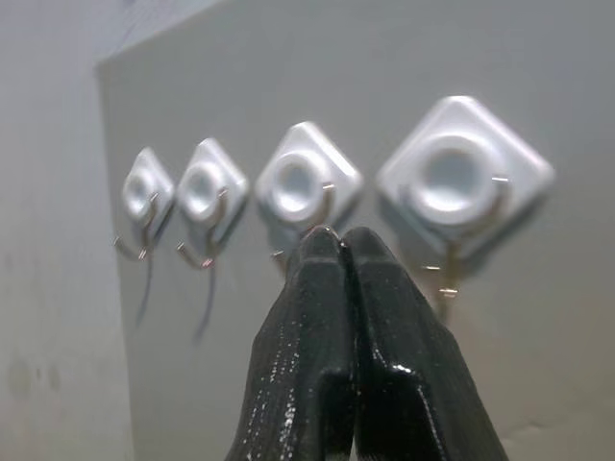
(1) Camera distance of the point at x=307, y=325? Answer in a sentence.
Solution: It's roughly 0.063 m from the lens.
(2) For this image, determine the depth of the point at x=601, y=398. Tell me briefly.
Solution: 0.114 m.
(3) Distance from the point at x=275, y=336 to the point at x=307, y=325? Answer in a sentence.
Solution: I'd say 0.006 m.
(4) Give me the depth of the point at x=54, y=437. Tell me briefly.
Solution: Estimated at 0.376 m.
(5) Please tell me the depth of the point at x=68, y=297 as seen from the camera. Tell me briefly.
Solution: 0.336 m or so.
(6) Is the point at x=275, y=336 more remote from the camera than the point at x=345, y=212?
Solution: no
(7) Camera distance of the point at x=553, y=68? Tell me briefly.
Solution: Estimated at 0.110 m.
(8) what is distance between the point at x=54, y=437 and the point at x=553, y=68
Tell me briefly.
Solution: Estimated: 0.482 m.
